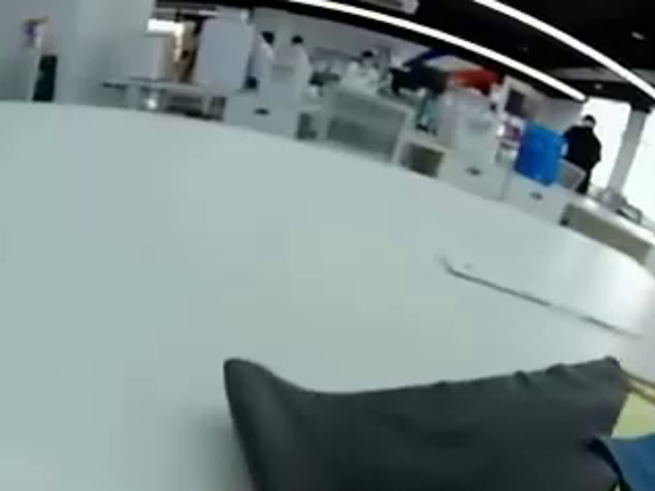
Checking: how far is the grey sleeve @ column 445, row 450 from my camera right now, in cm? Roughly 19.3 centimeters.
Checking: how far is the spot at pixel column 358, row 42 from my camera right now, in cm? Roughly 641.9 centimeters.
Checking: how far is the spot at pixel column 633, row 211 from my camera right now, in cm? Roughly 387.3 centimeters.
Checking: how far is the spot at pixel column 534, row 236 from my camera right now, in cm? Roughly 78.3 centimeters.
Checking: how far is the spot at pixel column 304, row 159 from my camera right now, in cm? Roughly 80.6 centimeters.
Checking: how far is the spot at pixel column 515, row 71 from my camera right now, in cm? Roughly 635.2 centimeters.
